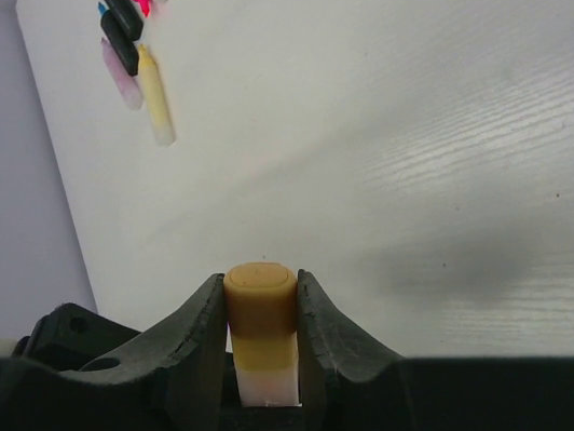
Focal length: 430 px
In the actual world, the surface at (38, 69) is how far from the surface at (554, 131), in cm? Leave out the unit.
78.7
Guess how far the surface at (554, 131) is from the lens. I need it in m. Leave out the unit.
0.189
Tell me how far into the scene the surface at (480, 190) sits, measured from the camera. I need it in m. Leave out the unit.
0.217
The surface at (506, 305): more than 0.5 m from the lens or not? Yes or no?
no
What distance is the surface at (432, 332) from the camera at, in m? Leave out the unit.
0.250
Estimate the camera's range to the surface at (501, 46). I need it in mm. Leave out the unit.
199
